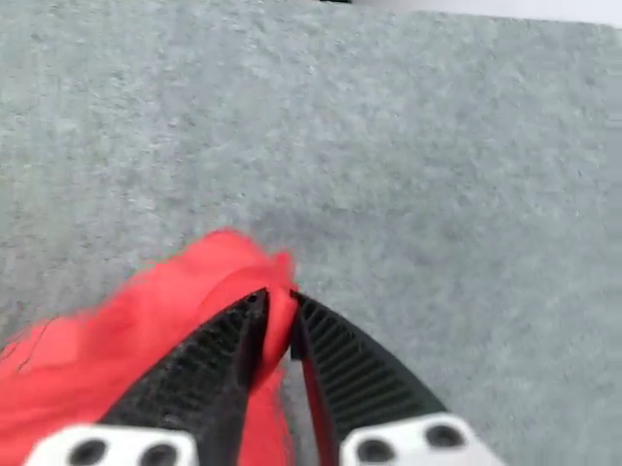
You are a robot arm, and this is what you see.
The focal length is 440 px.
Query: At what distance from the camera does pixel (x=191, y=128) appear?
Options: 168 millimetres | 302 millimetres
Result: 302 millimetres
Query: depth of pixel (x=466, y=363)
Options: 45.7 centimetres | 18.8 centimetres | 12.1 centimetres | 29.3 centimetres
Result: 29.3 centimetres
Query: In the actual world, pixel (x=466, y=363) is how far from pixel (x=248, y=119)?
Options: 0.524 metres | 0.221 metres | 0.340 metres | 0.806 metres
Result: 0.221 metres
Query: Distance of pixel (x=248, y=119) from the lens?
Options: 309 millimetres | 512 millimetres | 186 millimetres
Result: 309 millimetres
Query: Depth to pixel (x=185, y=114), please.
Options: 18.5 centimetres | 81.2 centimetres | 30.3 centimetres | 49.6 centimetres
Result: 30.3 centimetres
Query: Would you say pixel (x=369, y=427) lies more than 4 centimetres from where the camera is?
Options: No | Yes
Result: Yes
